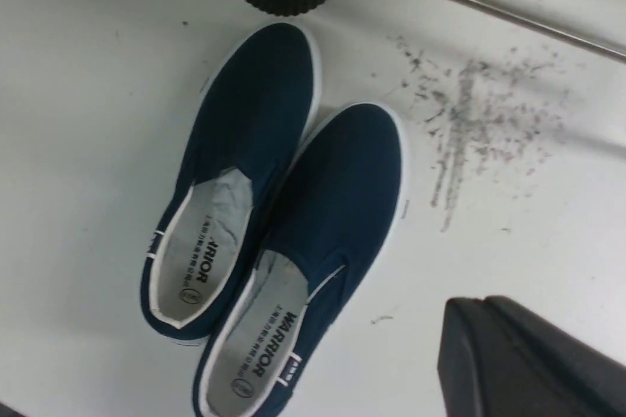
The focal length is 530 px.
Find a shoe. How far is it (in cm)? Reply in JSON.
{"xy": [335, 211], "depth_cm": 37.1}
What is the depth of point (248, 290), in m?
0.367
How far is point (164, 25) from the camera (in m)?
0.479
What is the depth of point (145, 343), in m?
0.418
